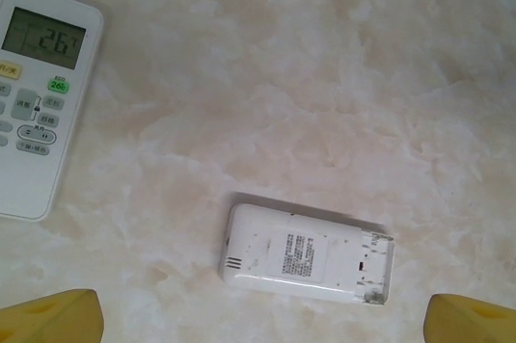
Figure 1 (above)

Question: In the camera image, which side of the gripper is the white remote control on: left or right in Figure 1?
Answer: left

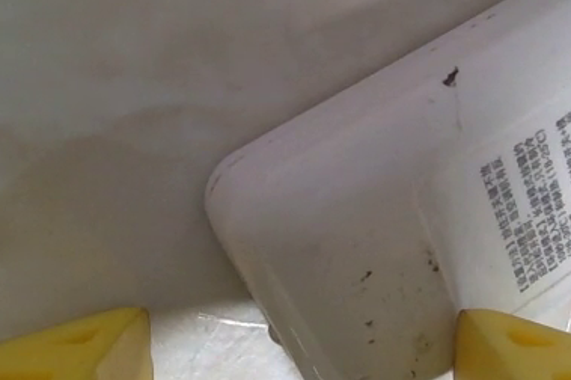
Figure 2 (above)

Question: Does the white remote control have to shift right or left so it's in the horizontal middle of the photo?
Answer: left

